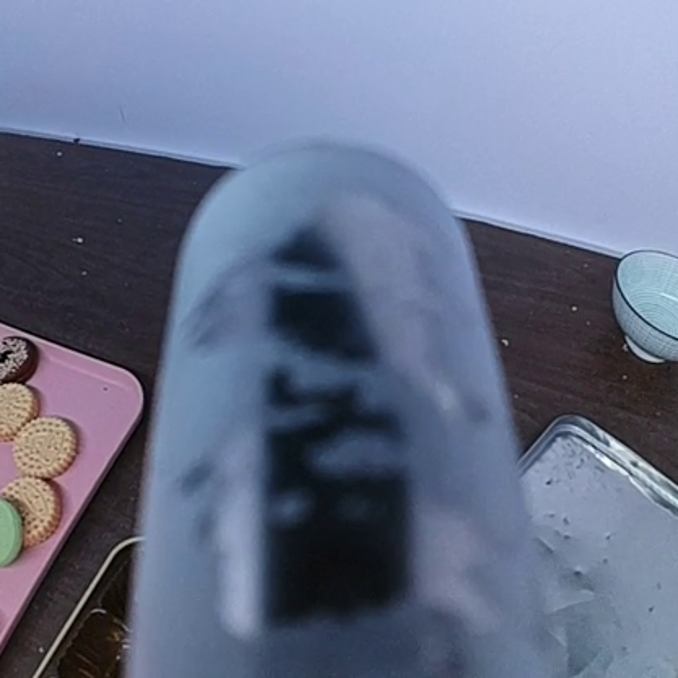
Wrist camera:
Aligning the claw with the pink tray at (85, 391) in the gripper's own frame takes 17cm to the left and 14cm down.
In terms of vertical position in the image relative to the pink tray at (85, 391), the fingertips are further down.
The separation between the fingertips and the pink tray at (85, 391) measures 34cm.
